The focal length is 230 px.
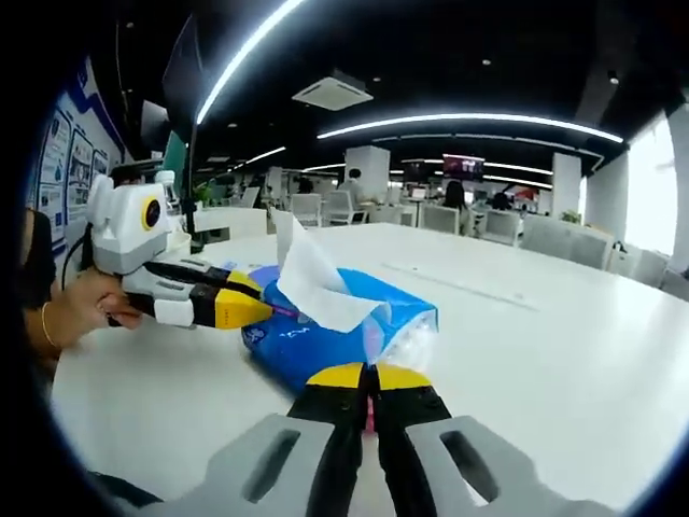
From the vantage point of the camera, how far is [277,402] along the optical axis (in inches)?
5.11

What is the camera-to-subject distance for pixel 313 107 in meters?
3.465

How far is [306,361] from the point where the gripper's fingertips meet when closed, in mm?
52

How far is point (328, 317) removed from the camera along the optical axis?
0.134 m

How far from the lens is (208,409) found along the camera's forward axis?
10.5 centimetres

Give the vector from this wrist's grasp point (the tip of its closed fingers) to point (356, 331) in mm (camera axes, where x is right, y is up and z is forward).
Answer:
(-17, 14, 6)

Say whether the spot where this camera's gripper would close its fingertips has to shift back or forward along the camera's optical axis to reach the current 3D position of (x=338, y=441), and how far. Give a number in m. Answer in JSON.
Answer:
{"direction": "back", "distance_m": 0.074}

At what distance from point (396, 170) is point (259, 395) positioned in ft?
18.133

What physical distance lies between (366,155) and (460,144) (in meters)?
2.166

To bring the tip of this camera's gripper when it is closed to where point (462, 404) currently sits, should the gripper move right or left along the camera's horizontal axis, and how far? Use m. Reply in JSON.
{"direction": "right", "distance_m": 0.059}

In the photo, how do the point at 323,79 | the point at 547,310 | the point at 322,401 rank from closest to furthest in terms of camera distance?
1. the point at 322,401
2. the point at 547,310
3. the point at 323,79

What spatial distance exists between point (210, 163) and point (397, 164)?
4.676 m

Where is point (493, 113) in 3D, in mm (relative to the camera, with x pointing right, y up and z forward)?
(2229, 2601, 2893)

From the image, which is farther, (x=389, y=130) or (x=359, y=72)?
(x=389, y=130)

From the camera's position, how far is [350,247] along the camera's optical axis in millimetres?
603

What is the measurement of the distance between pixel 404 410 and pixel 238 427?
0.114 m

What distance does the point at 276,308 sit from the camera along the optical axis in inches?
6.82

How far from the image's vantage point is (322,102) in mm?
3013

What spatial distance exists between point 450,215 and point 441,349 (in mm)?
2224

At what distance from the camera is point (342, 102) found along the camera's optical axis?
3.035 m

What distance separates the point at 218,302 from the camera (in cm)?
14.0

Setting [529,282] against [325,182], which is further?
[325,182]

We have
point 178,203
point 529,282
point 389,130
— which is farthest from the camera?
point 389,130

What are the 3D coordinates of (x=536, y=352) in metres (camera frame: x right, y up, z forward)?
(0.182, -0.096, 0.179)

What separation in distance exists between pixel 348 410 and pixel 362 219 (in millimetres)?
3285

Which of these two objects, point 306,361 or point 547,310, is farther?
point 547,310

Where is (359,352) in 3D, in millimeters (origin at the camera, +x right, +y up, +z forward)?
(-4, -53, 126)
